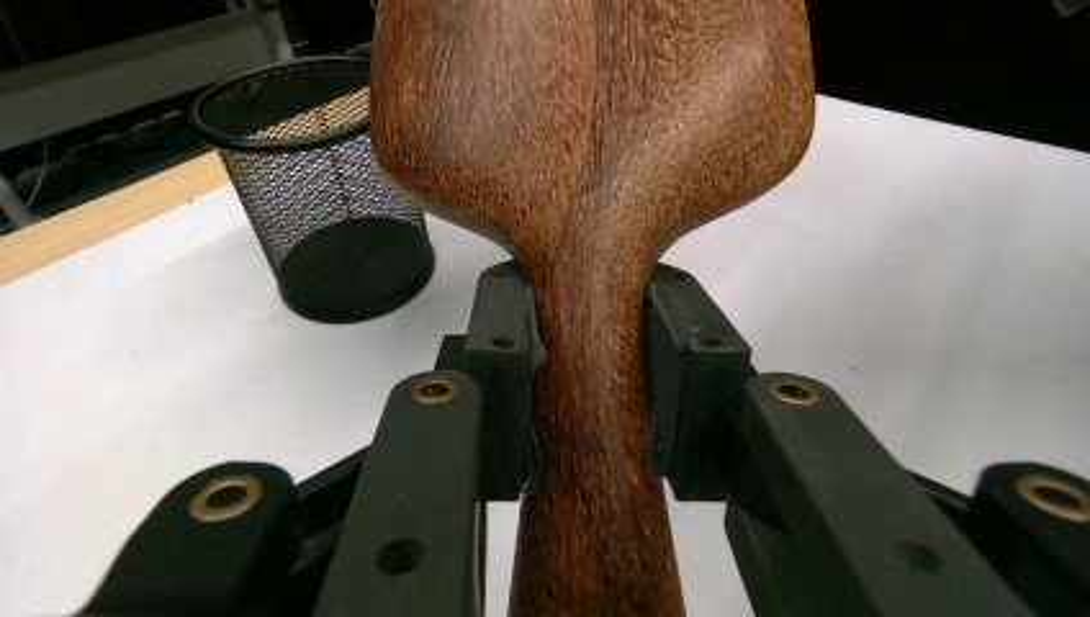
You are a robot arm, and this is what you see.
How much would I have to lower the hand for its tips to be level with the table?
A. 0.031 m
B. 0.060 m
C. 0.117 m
C
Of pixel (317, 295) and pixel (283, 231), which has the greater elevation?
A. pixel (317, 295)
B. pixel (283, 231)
B
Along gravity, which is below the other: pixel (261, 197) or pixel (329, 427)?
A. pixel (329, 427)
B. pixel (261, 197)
A
